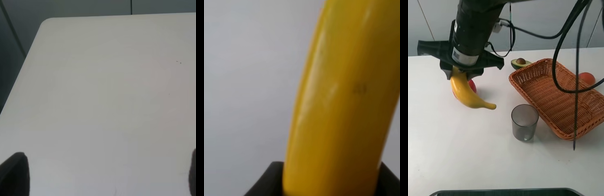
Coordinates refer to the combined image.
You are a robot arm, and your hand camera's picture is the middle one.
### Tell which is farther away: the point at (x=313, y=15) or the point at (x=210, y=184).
the point at (x=210, y=184)

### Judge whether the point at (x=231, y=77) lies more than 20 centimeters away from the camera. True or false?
true

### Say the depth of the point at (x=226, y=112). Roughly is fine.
36 centimeters

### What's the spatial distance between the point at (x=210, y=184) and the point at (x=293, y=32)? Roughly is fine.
24 centimeters

